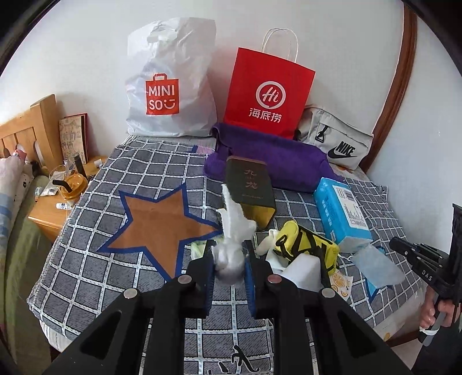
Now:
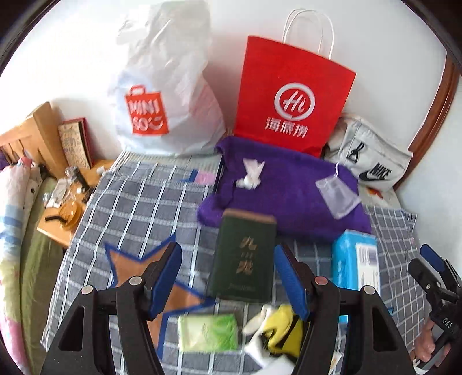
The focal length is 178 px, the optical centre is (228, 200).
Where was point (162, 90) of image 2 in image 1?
[179, 78]
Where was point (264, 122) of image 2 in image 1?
[248, 111]
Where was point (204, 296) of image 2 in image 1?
[216, 224]
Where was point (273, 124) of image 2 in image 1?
[255, 112]
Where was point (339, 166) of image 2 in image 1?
[310, 145]
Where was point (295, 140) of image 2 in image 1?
[272, 125]
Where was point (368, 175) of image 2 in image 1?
[335, 152]
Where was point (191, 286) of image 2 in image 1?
[204, 217]
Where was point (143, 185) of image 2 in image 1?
[154, 153]
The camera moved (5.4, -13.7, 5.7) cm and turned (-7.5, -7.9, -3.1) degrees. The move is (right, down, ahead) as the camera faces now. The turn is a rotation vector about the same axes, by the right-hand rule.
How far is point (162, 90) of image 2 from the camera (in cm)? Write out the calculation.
In image 1: (179, 78)
Lens distortion: too large to triangulate
Depth by eye ≈ 22.5 cm
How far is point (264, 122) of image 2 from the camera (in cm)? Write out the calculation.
In image 1: (248, 111)
Lens distortion: too large to triangulate
Depth by eye ≈ 35.6 cm
